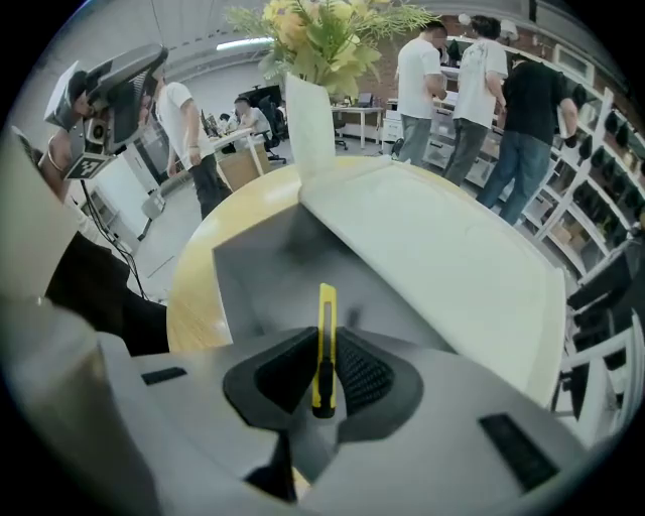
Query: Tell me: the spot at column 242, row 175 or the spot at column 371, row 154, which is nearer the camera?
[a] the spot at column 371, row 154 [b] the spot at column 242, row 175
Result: [b]
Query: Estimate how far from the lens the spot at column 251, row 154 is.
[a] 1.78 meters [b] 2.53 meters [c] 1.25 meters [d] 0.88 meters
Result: [a]
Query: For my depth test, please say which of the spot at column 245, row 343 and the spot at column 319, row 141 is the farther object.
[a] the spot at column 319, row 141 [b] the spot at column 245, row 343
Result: [a]
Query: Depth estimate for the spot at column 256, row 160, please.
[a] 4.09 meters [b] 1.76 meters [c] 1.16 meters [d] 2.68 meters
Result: [b]
